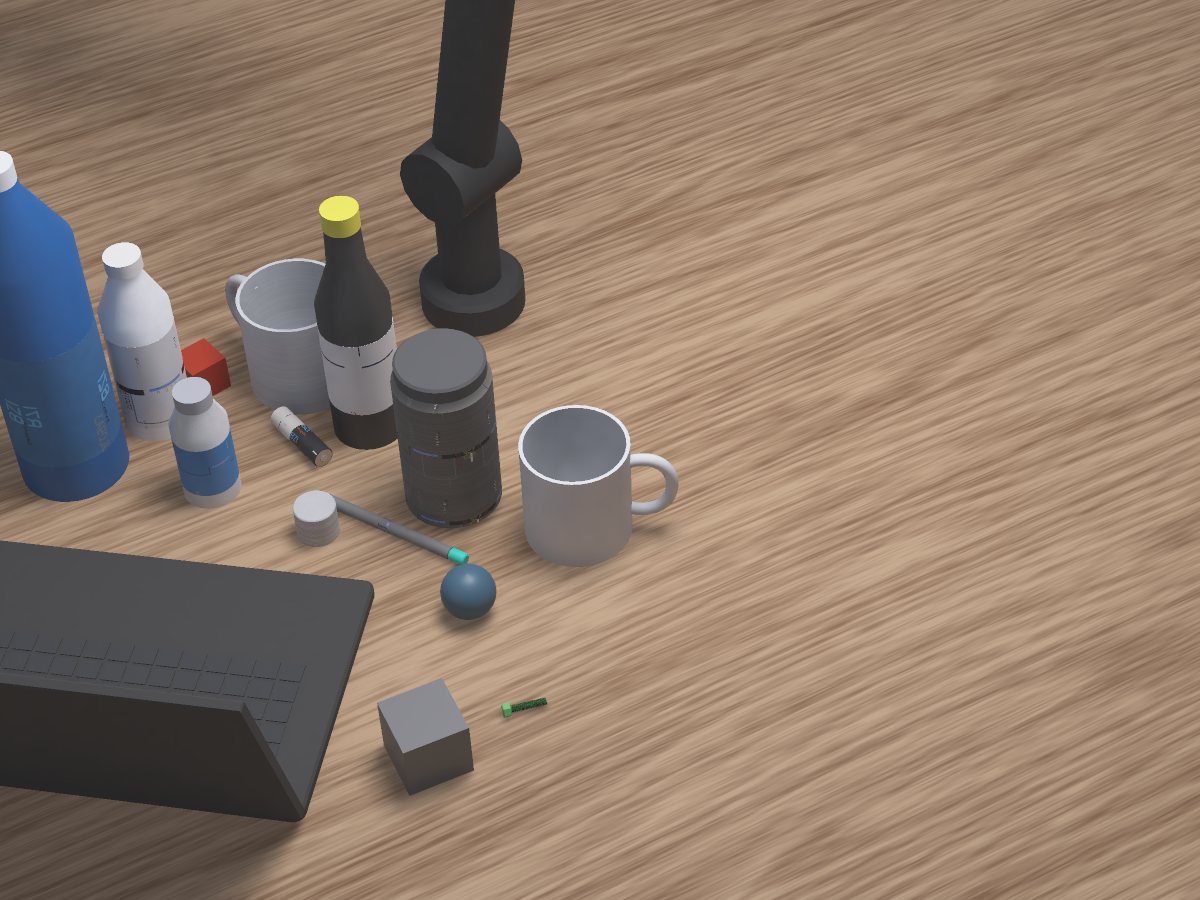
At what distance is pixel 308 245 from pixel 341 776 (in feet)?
1.958

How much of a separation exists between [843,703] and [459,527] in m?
0.340

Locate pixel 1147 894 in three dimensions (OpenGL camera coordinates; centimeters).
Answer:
(37.2, -30.2, -152.2)

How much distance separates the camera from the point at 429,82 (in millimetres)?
2196

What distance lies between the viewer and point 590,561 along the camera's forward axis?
5.717 ft

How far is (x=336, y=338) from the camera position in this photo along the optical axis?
69.17 inches

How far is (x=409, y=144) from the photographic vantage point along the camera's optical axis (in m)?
2.127

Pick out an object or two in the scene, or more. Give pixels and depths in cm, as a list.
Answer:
- cylinder (316, 518): 174.8 cm
- jar (446, 428): 169.1 cm

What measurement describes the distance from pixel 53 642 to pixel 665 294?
614 millimetres

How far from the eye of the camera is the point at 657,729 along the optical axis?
1.632m

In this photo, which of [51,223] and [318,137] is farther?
[318,137]

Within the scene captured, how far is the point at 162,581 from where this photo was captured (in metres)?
1.731

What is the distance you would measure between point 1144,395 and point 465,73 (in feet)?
2.040

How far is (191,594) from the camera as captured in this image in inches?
67.75

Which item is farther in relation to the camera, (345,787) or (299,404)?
(299,404)

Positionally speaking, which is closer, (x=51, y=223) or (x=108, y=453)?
(x=51, y=223)

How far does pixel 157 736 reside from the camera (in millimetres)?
1464

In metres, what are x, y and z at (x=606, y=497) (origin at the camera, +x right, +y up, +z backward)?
(0.005, -0.036, -1.700)
